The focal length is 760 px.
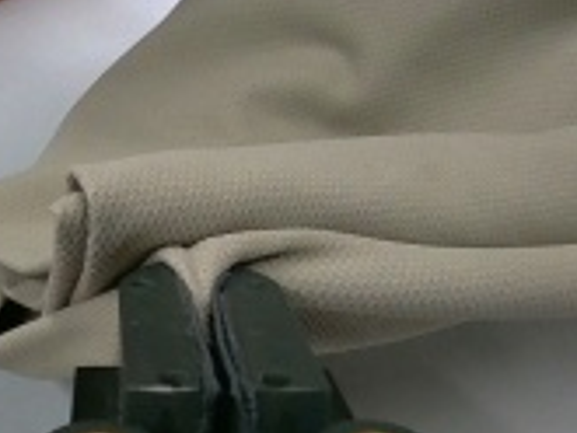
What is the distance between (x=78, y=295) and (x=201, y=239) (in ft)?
0.081

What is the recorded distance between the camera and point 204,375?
81 mm

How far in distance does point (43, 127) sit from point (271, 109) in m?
0.135

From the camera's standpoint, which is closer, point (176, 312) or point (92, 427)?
point (92, 427)

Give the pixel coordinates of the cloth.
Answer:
(211,267)

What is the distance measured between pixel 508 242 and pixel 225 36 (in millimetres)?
80

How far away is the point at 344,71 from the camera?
0.529 ft

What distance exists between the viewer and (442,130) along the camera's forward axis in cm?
15.8

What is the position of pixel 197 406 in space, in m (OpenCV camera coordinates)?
(-0.009, 0.019, 0.075)

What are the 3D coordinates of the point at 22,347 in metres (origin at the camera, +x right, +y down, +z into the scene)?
(-0.050, 0.025, 0.137)

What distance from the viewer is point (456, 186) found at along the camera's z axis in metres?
0.119

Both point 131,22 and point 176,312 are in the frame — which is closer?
point 176,312

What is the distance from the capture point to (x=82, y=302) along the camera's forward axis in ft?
0.400

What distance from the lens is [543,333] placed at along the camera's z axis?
20.1 centimetres

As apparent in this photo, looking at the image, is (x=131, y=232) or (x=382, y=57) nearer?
(x=131, y=232)

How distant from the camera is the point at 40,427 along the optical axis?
0.181 meters

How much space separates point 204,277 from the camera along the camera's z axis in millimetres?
106

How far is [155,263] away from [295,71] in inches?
2.67
